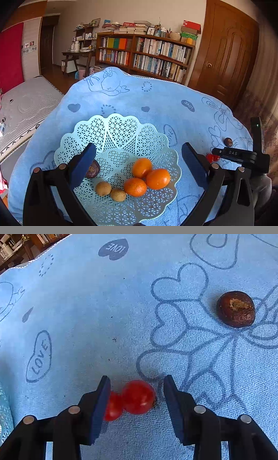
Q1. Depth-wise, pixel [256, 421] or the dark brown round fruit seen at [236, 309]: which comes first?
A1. It looks like pixel [256, 421] is nearer.

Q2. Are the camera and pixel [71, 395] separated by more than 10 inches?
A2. no

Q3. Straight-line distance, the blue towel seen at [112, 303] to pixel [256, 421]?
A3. The distance is about 8.0 inches.

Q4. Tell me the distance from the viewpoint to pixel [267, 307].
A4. The camera is 5.1 inches from pixel [267, 307].

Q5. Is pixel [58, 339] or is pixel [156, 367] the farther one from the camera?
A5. That's pixel [58, 339].

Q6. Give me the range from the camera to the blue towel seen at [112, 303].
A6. That's 7.7 inches.

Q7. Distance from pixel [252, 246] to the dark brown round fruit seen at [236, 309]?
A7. roughly 6.3 inches

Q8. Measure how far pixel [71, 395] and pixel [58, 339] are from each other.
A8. Somewhere around 3.3 inches.

